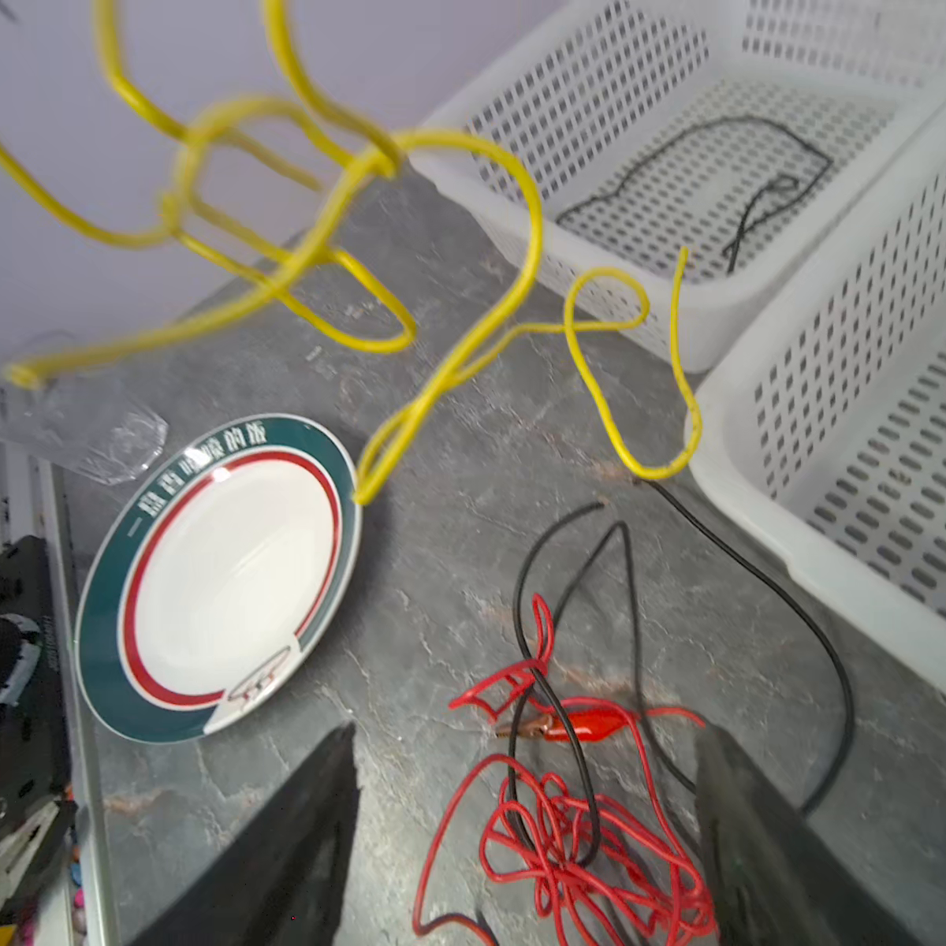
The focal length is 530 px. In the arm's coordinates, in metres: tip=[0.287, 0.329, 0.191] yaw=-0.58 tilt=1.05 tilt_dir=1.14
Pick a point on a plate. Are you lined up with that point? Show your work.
Plate: at (229, 549)
Spot straight below the gripper: (621, 789)
Gap right in the picture ≈ -0.249 m
Gap up in the picture ≈ 0.136 m
Picture right, in the arm's axes = (cos(yaw), sin(yaw)) = (cos(-0.58), sin(-0.58)) = (0.836, -0.548)
Picture up, in the arm's axes = (-sin(yaw), cos(yaw)) = (0.548, 0.836)
Move = gap right × picture right + gap up × picture up = -0.249 × (0.836, -0.548) + 0.136 × (0.548, 0.836) = (-0.134, 0.250) m
New position = tip + move = (0.287, 0.329) + (-0.134, 0.250) = (0.153, 0.579) m
Distance to move = √((-0.134)² + 0.250²) = 0.284 m
Lined up (within 0.02 m)? 0.284 ≥ 0.02, so no
